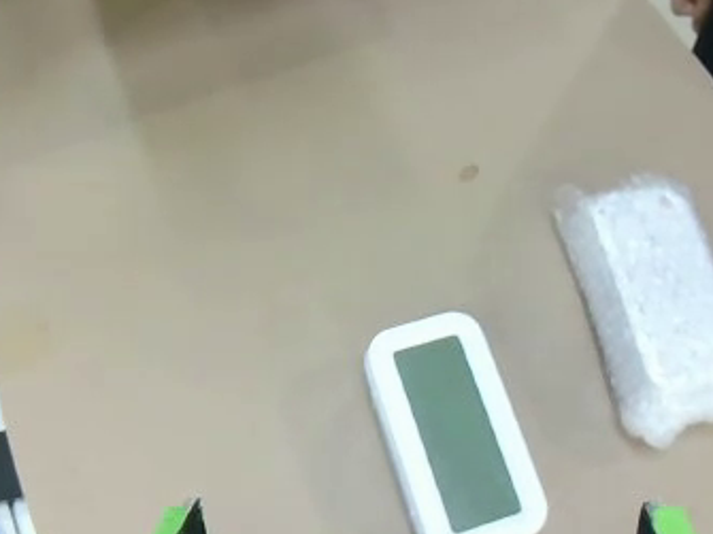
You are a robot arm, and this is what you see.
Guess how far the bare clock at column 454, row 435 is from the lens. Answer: 0.414 m
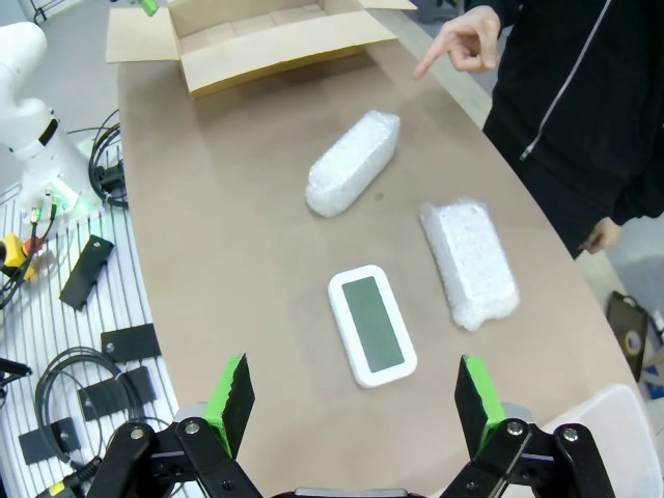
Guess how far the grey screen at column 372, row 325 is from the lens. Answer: 0.418 m
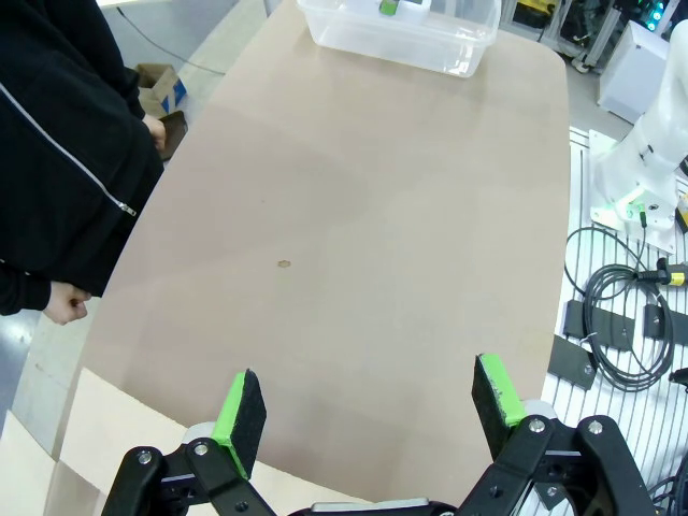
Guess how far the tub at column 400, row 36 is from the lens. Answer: 0.537 m
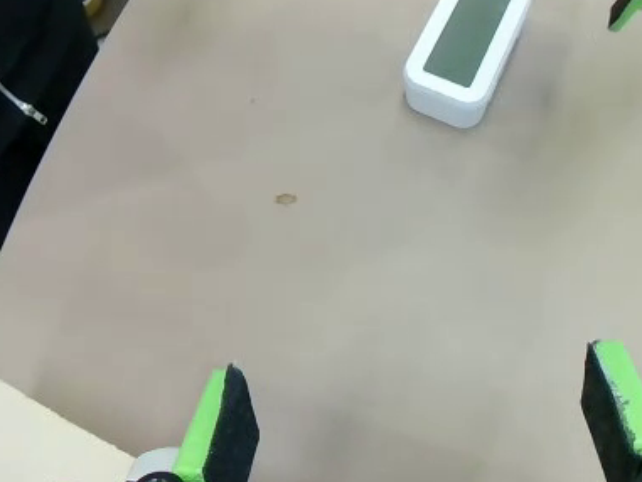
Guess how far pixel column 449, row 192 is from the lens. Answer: 0.476 m
